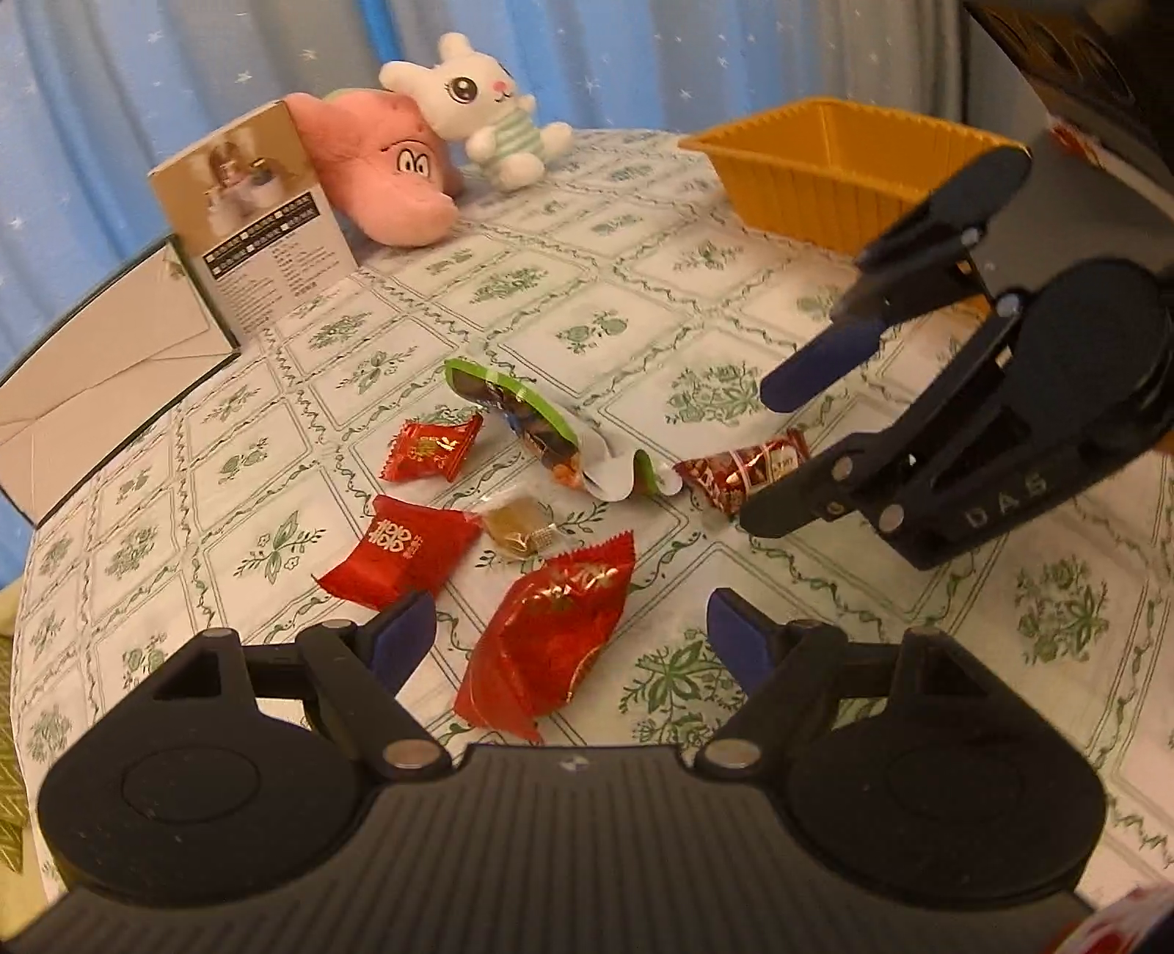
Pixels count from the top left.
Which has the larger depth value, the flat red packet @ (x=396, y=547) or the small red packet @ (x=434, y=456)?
the small red packet
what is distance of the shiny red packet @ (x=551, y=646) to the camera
14.5 centimeters
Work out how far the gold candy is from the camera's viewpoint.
19.8 centimeters
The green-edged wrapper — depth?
21.1 centimeters
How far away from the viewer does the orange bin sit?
24.6 centimeters
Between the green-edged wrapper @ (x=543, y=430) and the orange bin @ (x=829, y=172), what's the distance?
21.4 centimeters
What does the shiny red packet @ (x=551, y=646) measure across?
3.1 centimeters
